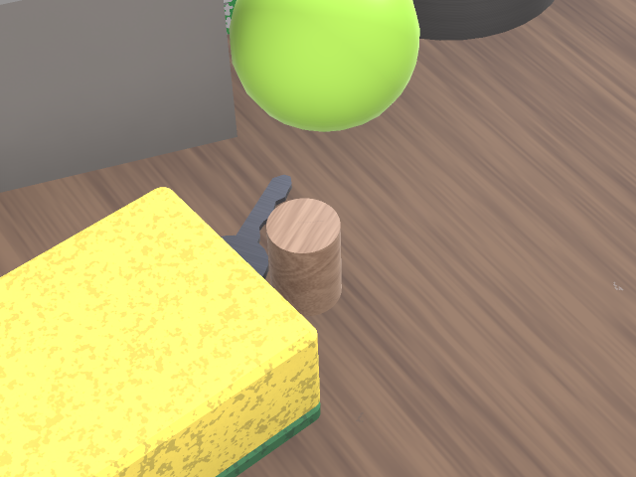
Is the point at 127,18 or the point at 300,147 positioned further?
the point at 300,147

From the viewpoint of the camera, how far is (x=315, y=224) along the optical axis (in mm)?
374

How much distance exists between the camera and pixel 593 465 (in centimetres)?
35.1

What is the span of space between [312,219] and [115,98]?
8.4cm

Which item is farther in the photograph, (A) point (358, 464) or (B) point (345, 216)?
(B) point (345, 216)

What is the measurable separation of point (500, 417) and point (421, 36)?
0.554 ft

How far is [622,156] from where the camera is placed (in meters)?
0.431

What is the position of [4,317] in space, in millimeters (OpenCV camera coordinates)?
(-84, 21, 340)

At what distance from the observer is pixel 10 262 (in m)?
0.406

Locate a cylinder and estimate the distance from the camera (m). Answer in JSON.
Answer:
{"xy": [305, 254], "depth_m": 0.367}

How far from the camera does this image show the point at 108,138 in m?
0.424

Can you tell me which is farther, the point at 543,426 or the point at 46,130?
the point at 46,130

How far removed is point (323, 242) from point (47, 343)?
85mm

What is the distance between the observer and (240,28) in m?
0.413

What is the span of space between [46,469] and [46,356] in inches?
1.36

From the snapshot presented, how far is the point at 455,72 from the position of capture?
1.514 feet

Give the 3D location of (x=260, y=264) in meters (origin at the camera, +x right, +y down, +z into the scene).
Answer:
(-0.018, 0.008, 0.399)

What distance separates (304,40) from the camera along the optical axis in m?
0.399
